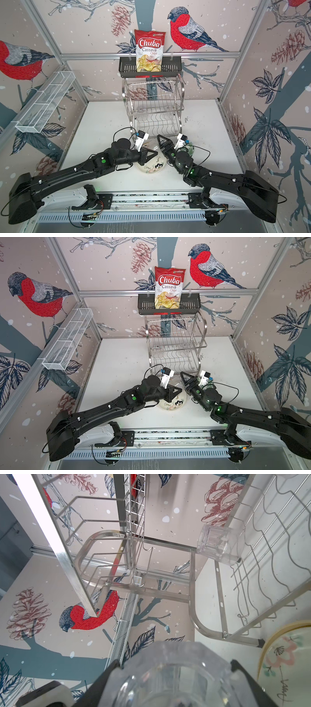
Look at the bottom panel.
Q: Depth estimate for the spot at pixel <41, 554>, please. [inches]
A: Looks like 36.4 in.
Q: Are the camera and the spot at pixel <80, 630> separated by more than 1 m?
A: no
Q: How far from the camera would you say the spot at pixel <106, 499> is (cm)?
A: It's roughly 60.5 cm from the lens.
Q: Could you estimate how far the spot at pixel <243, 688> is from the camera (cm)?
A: Around 6.8 cm.
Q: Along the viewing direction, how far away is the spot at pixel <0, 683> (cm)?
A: 67.5 cm, roughly.
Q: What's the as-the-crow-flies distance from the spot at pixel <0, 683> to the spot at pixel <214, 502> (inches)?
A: Straight line: 41.0 in.
